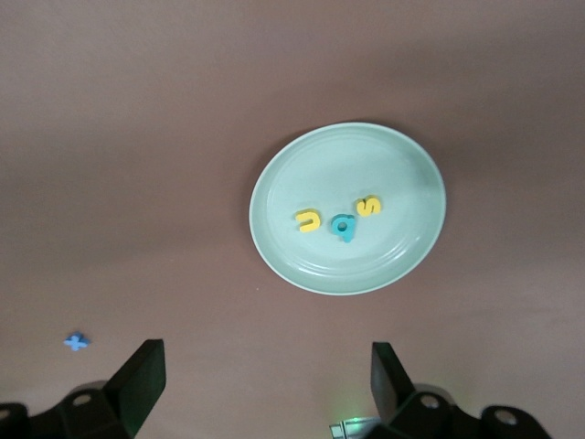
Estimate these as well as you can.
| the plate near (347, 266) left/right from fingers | Right: 0.075 m. |
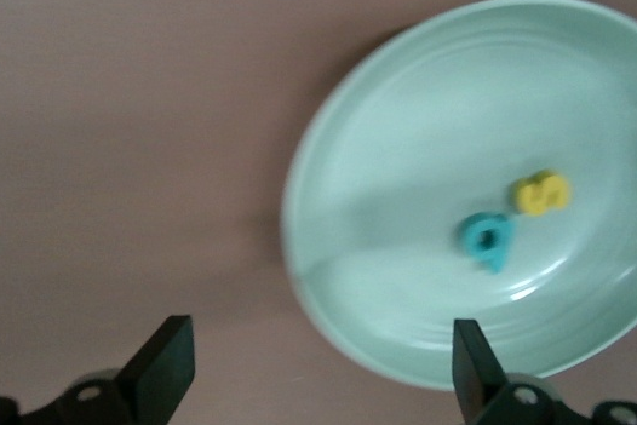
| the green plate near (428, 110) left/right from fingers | Right: 0.044 m. |
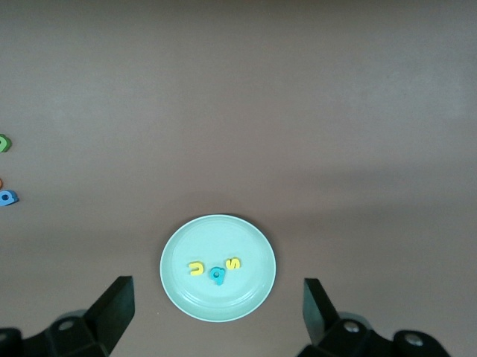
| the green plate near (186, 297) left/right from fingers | Left: 0.082 m. |
